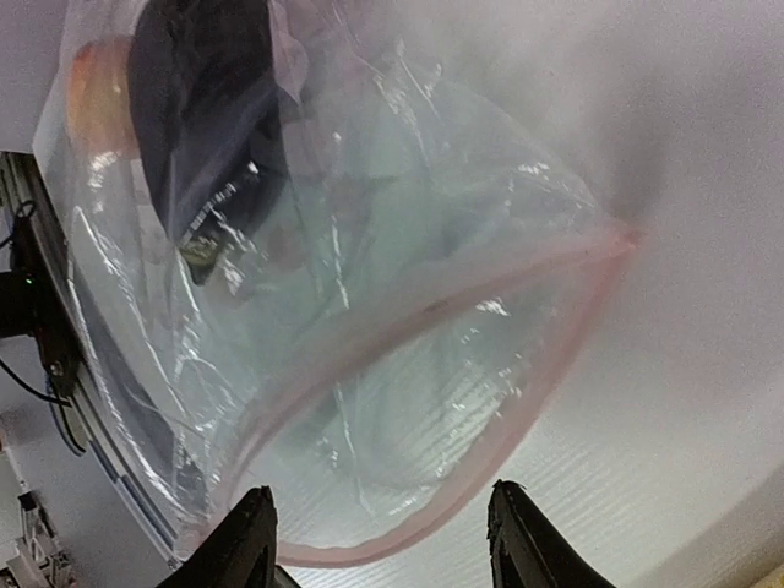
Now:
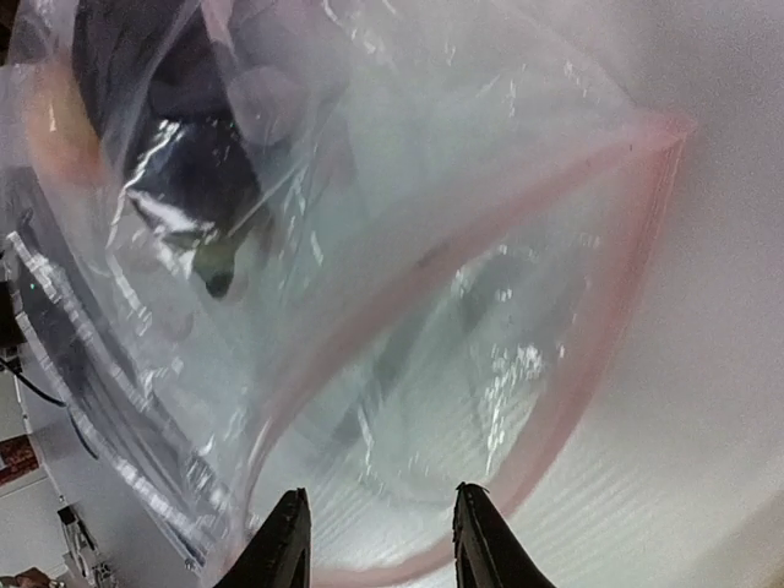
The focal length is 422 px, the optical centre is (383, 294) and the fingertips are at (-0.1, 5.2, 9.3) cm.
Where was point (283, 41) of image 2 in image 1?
[340, 100]
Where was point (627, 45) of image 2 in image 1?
[607, 165]
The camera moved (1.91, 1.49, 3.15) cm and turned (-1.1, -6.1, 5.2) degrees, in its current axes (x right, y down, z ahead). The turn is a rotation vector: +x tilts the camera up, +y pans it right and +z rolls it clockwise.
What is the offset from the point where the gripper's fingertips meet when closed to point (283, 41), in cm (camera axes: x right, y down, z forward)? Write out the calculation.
Match in image 1: (340, 100)
Lens distortion: too large to triangulate
Depth ~ 14.8 cm
Right of the camera ~ -4.1 cm
Down from the camera ~ -10.4 cm
From the fingertips = (right, down, depth) - fingertips = (-4.1, -10.4, 14.8) - (-0.1, 5.2, 9.3) = (-4.0, -15.6, 5.5) cm
Between the fingers? no
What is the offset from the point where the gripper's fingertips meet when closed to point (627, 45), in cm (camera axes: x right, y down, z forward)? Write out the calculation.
Match in image 1: (607, 165)
Lens distortion: too large to triangulate
Depth ~ 9.1 cm
Right of the camera ~ 6.9 cm
Down from the camera ~ -7.1 cm
From the fingertips = (right, down, depth) - fingertips = (6.9, -7.1, 9.1) - (-0.1, 5.2, 9.3) = (7.0, -12.3, -0.2) cm
Between the fingers? no
